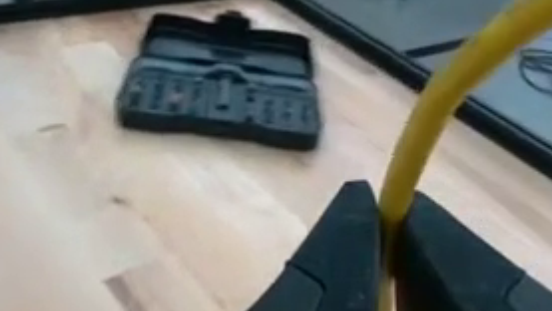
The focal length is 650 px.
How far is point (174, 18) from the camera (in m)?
0.619
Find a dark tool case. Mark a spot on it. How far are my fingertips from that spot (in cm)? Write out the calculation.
Where the fingertips would meet: at (388, 213), depth ≈ 10.9 cm
Dark tool case: at (218, 80), depth ≈ 53.1 cm
Forward = object depth - fingertip depth = 53.1 - 10.9 = 42.2 cm
Right of the fingertips ≈ -9.9 cm
Down from the fingertips ≈ -3.7 cm
Distance = √(forward² + right² + down²) = √(42.2² + (-9.9)² + (-3.7)²) = 43.5 cm
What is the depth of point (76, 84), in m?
0.519
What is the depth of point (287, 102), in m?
0.525
